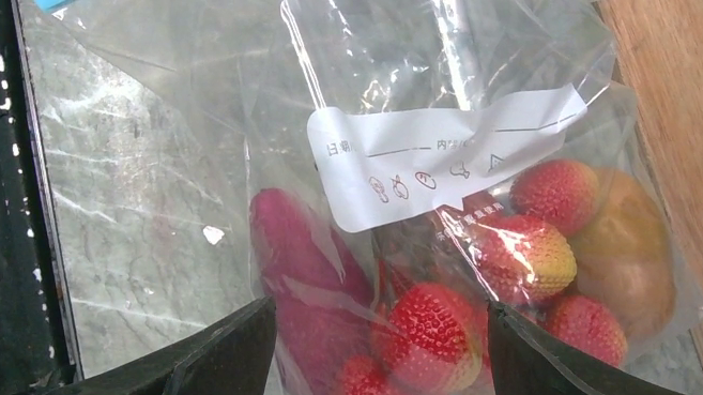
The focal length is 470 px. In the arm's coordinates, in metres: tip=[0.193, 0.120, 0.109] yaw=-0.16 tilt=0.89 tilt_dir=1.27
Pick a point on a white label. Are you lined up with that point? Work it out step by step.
White label: at (405, 161)
Going straight down, the gripper lands at: (371, 307)
Offset right in the picture ≈ 0.012 m
Offset up in the picture ≈ 0.053 m
Picture right, in the arm's axes = (cos(yaw), sin(yaw)) = (cos(-0.16), sin(-0.16)) = (0.987, -0.159)
Picture up, in the arm's axes = (-sin(yaw), cos(yaw)) = (0.159, 0.987)
Move = offset right · picture right + offset up · picture up = 0.012 · (0.987, -0.159) + 0.053 · (0.159, 0.987) = (0.020, 0.050) m
Goal = tip + move = (0.193, 0.120) + (0.020, 0.050) = (0.213, 0.170) m
Distance to move = √(0.020² + 0.050²) = 0.054 m
Lined up (within 0.02 m)? 0.054 ≥ 0.02, so no
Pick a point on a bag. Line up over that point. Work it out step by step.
Bag: at (416, 125)
Going straight down, the gripper lands at: (371, 307)
Offset right in the picture ≈ 0.016 m
Offset up in the picture ≈ 0.065 m
Picture right, in the arm's axes = (cos(yaw), sin(yaw)) = (cos(-0.16), sin(-0.16)) = (0.987, -0.159)
Picture up, in the arm's axes = (-sin(yaw), cos(yaw)) = (0.159, 0.987)
Move = offset right · picture right + offset up · picture up = 0.016 · (0.987, -0.159) + 0.065 · (0.159, 0.987) = (0.026, 0.062) m
Goal = tip + move = (0.193, 0.120) + (0.026, 0.062) = (0.219, 0.182) m
Distance to move = √(0.026² + 0.062²) = 0.067 m
Already lined up (within 0.02 m)? 0.067 ≥ 0.02, so no
